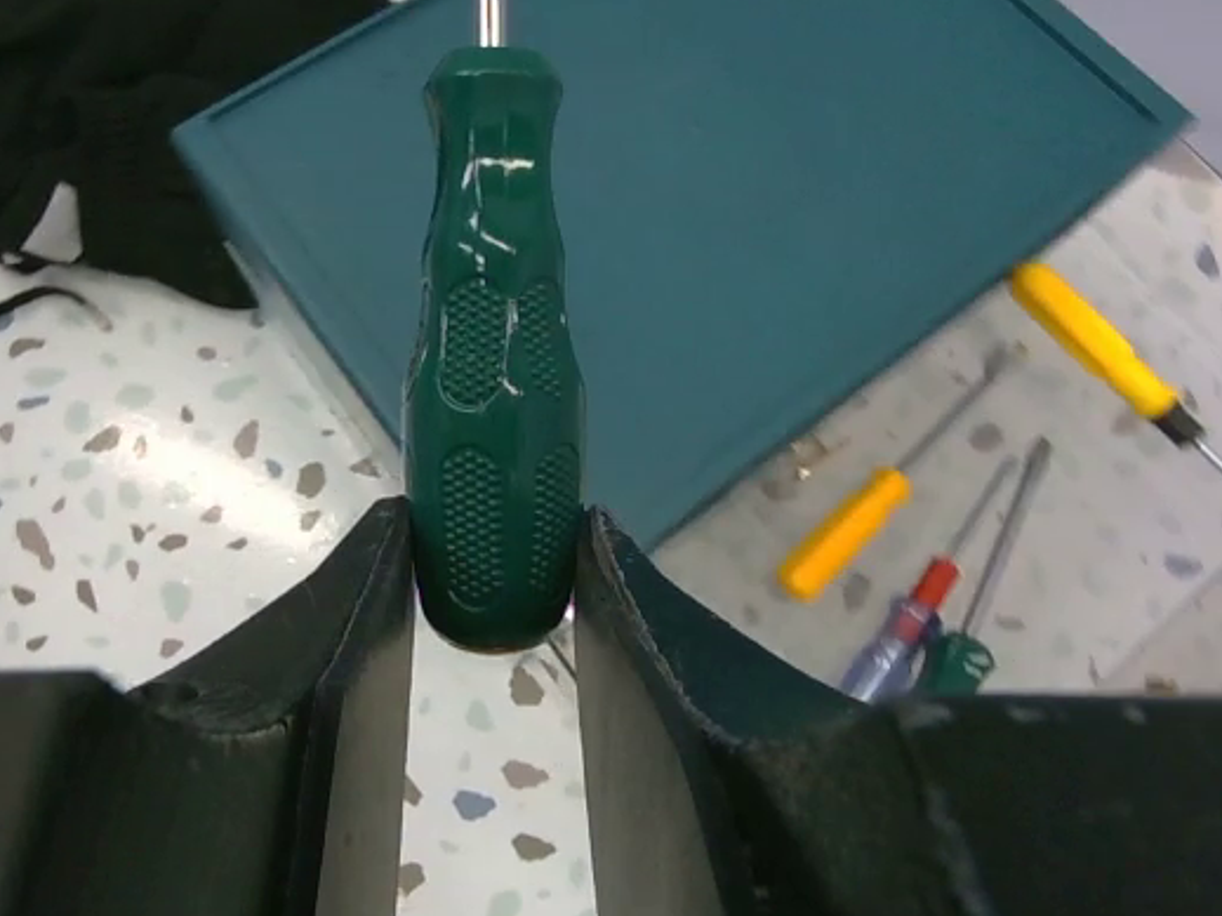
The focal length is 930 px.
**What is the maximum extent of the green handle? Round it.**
approximately 3 inches

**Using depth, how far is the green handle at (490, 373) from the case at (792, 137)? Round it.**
approximately 11 inches

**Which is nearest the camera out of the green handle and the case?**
the green handle

